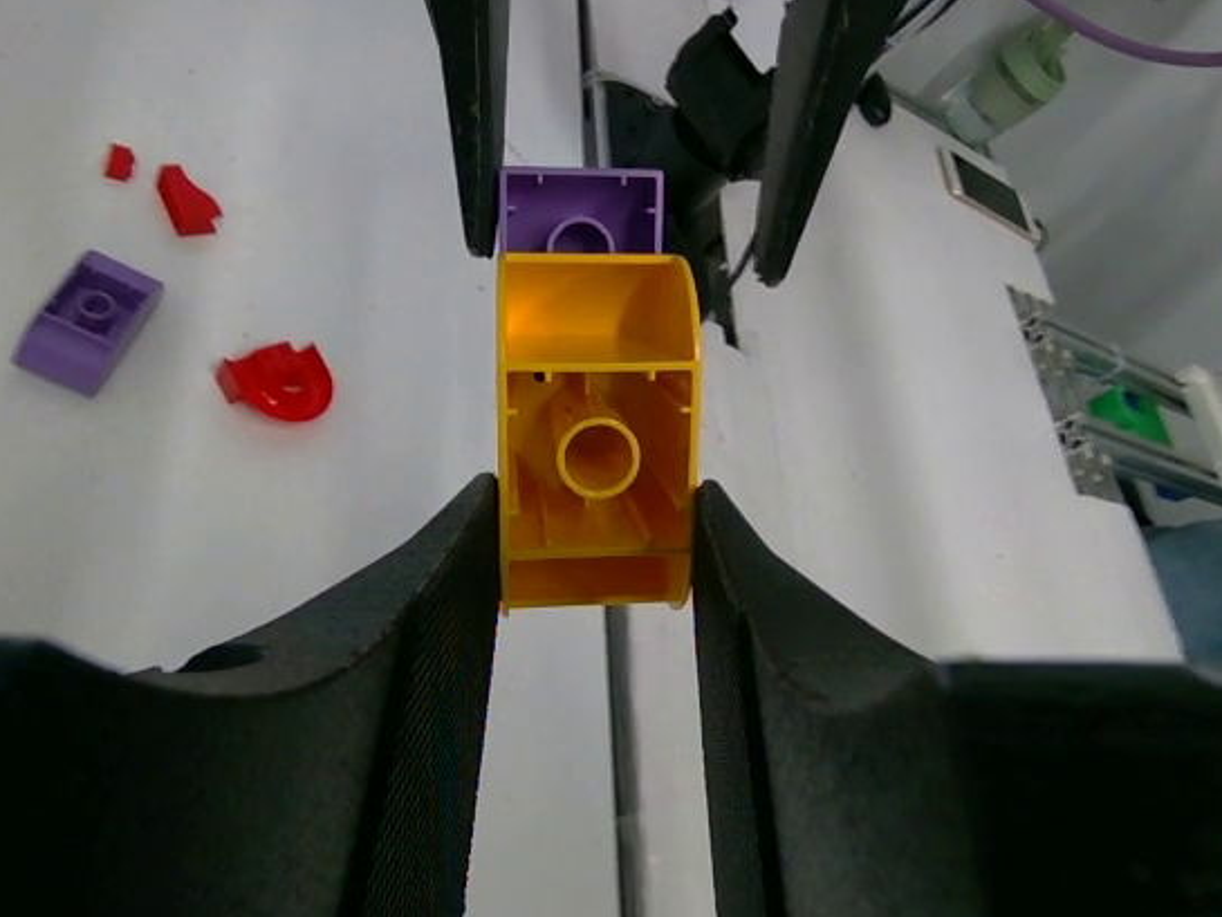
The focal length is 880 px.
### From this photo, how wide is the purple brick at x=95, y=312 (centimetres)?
4 cm

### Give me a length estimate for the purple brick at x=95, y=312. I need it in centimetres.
6 cm

